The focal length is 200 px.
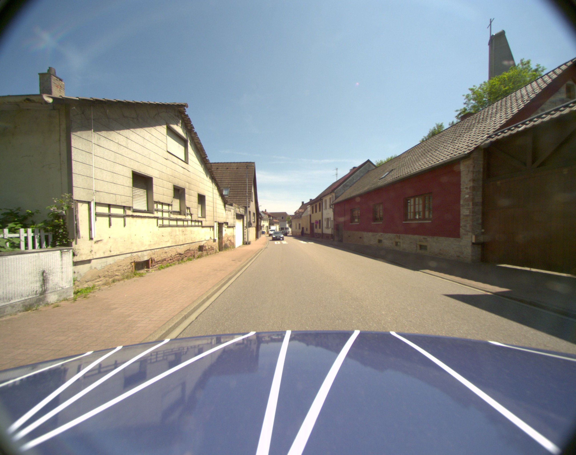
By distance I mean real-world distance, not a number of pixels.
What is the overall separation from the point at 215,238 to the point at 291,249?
634 centimetres

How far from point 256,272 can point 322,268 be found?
2.68 meters

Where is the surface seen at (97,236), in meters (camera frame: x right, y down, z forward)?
(-4.76, 0.18, 5.01)

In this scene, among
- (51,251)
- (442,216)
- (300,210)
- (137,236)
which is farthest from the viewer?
(300,210)

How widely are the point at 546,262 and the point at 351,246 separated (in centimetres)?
1191

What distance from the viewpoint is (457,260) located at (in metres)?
8.88

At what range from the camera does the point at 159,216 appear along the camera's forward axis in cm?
735

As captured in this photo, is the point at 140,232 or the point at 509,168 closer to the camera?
the point at 140,232

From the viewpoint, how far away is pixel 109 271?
5.36 metres

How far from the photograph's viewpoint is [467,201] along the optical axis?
8.35 metres

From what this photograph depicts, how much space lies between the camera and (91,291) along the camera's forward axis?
486 centimetres

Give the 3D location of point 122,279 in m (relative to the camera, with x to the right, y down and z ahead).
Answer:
(-4.74, 1.42, 5.77)

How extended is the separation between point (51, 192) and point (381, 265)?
10.8 m

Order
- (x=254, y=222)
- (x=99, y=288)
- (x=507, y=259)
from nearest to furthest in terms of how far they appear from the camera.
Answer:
(x=99, y=288), (x=507, y=259), (x=254, y=222)

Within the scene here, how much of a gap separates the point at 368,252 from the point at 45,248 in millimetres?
14055

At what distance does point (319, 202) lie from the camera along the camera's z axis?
33.2m

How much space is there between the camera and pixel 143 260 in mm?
6536

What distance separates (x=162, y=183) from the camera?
7.47 meters

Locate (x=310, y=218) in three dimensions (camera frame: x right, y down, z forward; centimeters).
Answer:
(421, -212, 3918)

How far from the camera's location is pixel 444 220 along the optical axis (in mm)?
9541

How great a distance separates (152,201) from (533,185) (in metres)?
12.6

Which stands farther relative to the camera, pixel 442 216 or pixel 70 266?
pixel 442 216

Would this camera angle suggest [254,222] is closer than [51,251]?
No
